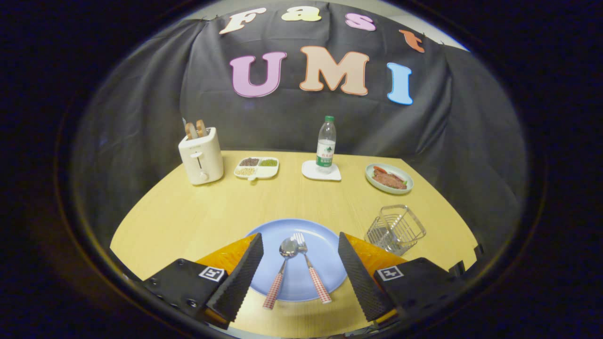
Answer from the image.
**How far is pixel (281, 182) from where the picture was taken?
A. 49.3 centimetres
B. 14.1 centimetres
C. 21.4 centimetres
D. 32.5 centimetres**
A

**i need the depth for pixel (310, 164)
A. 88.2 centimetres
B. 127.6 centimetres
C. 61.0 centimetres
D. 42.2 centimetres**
C

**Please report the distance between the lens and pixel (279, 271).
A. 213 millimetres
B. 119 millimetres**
A

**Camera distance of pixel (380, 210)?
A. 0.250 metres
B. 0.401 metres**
A

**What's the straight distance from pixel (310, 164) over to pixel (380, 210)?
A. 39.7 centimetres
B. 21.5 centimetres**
A

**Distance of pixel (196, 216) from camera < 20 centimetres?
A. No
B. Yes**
A

